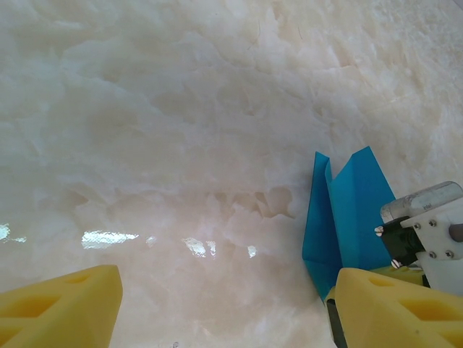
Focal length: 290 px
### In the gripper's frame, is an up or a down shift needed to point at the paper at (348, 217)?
down

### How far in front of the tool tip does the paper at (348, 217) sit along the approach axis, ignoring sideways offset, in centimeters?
14.5

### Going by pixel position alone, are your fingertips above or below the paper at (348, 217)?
below

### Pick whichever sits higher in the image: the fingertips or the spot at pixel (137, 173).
the spot at pixel (137, 173)

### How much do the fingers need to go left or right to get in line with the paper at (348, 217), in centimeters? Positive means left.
-10.8

